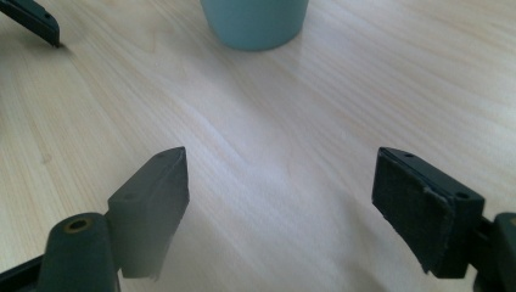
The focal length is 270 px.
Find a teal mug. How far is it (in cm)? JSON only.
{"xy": [254, 24], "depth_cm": 15.9}
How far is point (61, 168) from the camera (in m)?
0.139
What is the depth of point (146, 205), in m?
0.065
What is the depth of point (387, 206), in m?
0.088
